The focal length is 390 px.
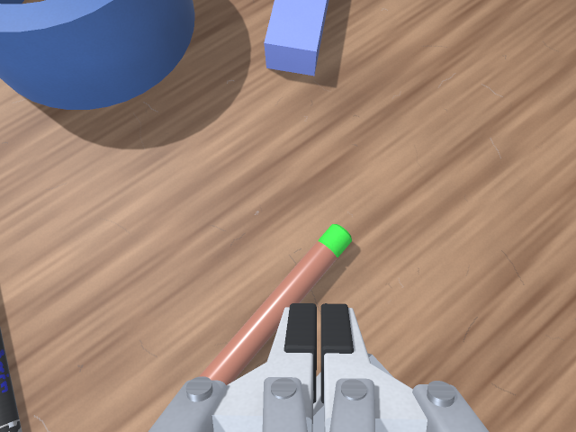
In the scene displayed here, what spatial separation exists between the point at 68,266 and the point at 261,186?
85 millimetres

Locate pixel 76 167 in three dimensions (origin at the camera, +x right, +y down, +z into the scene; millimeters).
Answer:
(-93, -21, 174)

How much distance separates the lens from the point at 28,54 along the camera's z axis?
0.483 feet

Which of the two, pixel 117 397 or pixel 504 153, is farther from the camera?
pixel 504 153

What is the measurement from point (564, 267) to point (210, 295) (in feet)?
0.485

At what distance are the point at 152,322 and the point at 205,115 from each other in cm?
9.3

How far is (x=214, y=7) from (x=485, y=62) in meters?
0.139

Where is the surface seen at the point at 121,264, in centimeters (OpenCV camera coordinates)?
(-6.8, 2.0, 16.1)

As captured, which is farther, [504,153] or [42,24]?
[504,153]

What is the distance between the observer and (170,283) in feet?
0.521

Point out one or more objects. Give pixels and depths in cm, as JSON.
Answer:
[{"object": "pen", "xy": [276, 304], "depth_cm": 14.6}, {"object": "block", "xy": [295, 35], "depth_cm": 17.4}]

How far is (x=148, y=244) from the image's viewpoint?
0.537 feet

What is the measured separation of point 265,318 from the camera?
144 mm

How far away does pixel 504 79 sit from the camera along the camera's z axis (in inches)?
7.33

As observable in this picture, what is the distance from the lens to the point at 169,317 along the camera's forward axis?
0.509 ft

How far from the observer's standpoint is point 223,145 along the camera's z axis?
17.7 cm

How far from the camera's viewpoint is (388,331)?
15.3 cm
